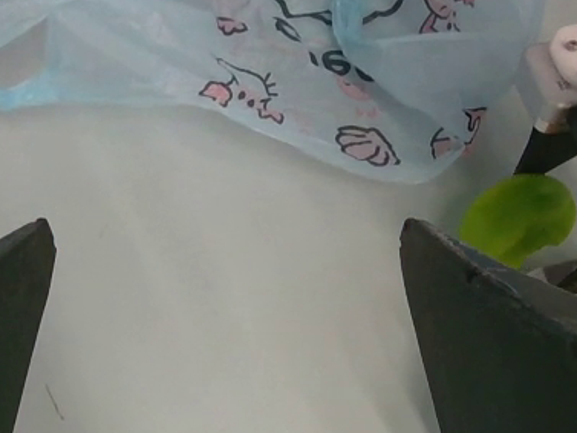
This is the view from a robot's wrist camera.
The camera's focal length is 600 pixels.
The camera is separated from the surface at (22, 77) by 41.0 cm.
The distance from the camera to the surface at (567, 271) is 45.5 cm.
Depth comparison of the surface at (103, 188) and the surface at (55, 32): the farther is the surface at (103, 188).
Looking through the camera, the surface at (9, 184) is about 41.5 cm away.
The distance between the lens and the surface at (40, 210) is 41.6 cm.
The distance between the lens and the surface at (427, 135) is 45.1 cm.
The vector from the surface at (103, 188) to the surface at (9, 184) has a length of 6.7 cm.
